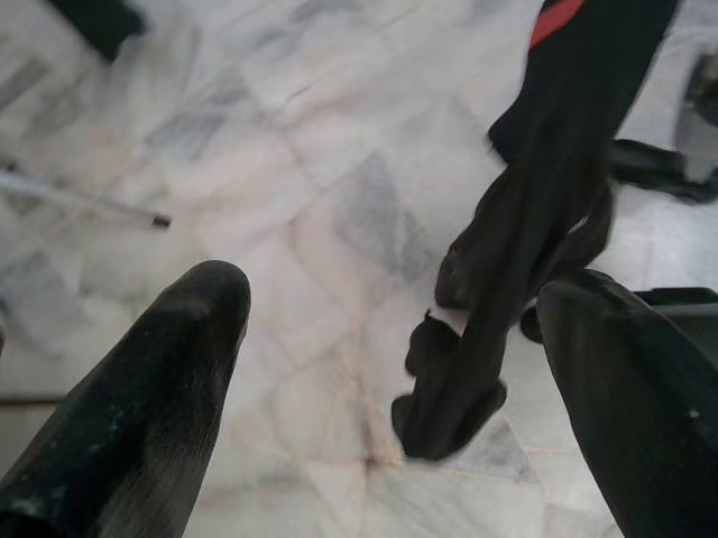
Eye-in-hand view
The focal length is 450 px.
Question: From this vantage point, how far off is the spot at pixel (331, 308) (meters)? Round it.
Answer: About 0.85 m from the camera.

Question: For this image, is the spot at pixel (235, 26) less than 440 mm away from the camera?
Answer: No.

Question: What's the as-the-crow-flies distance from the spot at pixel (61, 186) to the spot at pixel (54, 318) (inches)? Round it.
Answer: Estimated: 12 in.

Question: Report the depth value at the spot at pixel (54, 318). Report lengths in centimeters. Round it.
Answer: Its depth is about 98 cm.

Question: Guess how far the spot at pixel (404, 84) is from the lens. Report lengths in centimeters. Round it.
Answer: I'd say 86 cm.

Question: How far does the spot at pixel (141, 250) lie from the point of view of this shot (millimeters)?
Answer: It's 946 mm away.

